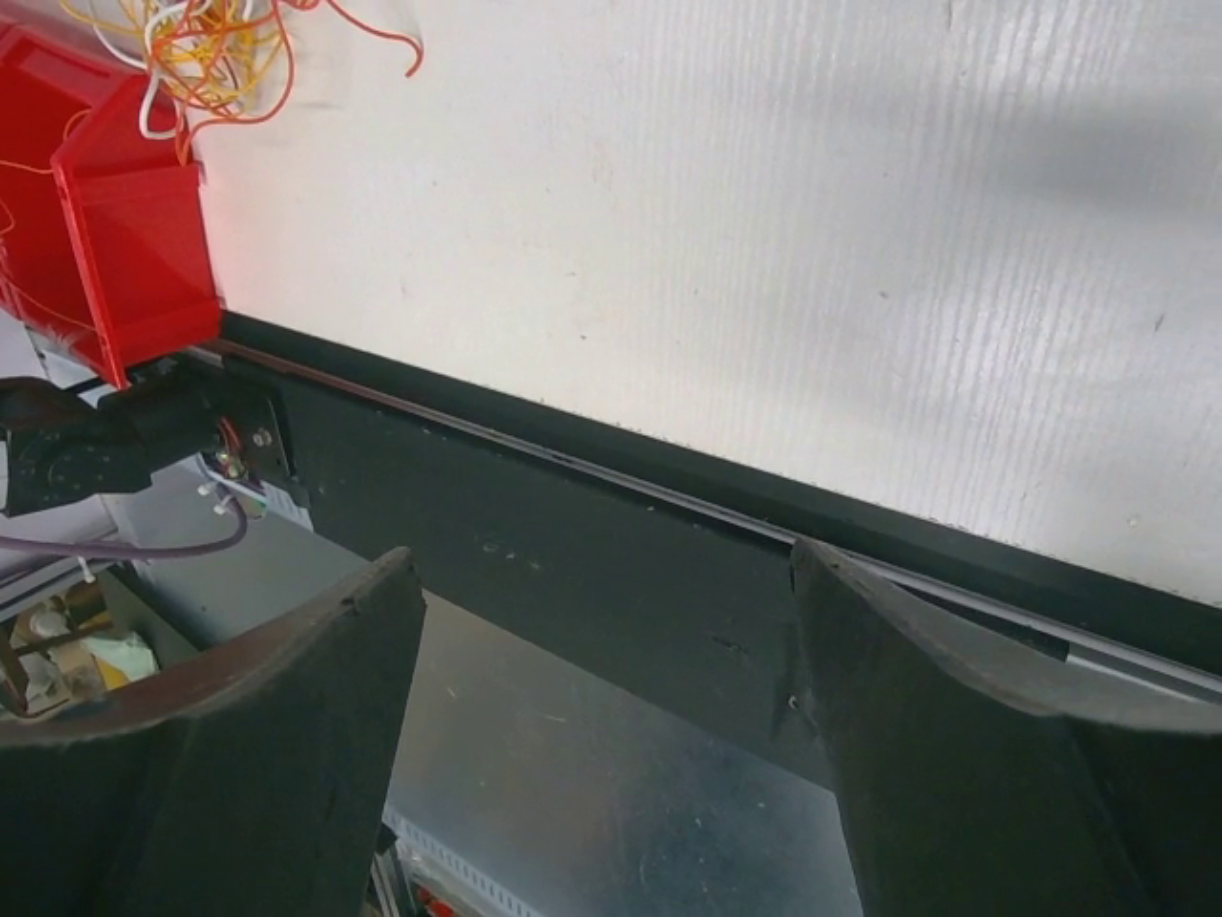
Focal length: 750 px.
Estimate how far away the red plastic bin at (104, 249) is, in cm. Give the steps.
Physical size ≈ 18.2 cm
Edge pixels: (110, 62), (110, 381)
Apparent size = 381 − 62 = 319 px
Distance = focal length × physical size / apparent size = 750 × 18.2 / 319 = 42.8 cm
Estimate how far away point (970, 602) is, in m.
0.294
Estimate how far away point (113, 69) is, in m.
0.403
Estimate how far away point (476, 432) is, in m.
0.415
